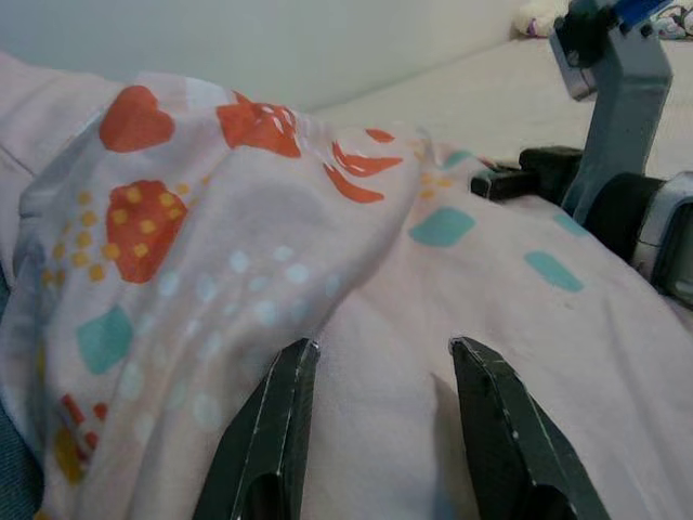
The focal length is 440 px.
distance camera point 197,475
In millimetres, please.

It's about 83 mm away.

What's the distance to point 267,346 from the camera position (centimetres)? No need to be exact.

Its depth is about 10 cm.

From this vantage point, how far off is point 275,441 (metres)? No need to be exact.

Roughly 0.07 m from the viewpoint.

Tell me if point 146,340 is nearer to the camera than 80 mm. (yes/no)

no

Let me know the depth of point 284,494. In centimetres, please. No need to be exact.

I'd say 7 cm.

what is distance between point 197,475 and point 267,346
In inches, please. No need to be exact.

Straight line: 1 in.

